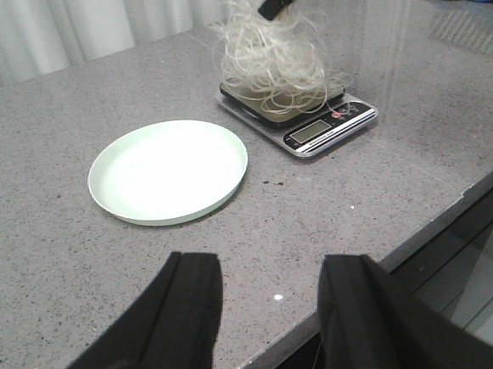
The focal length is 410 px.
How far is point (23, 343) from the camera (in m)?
0.350
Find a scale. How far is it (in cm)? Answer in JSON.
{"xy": [306, 135], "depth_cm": 52.0}
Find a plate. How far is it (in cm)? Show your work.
Pixel: (168, 173)
Opposite edges: (89, 190), (246, 156)
Apparent size = √((246 − 89)² + (190 − 156)²) = 161 px
Actual size ≈ 17.9 cm
Depth = focal length × actual size ÷ apparent size = 410 × 17.9 ÷ 161 = 45.6 cm
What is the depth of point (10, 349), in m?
0.347
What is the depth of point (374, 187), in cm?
47.5
